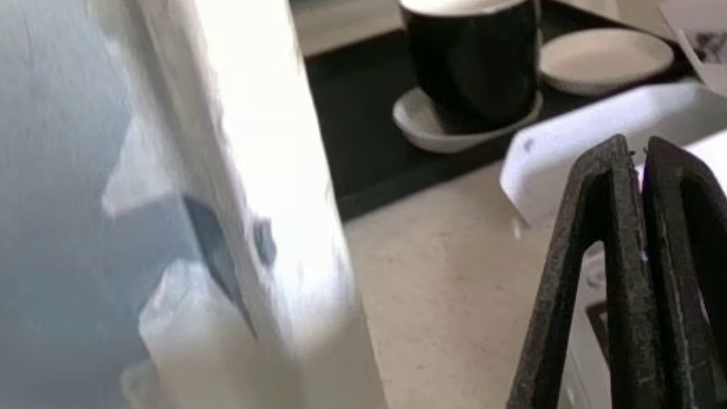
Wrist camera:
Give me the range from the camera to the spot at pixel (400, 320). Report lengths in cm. Around 49.1 cm.
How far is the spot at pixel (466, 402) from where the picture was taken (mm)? Maybe 426 mm.
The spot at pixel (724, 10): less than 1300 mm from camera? yes
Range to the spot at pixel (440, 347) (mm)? It's about 465 mm away.
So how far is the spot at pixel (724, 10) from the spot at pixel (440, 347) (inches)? Around 11.9 in.
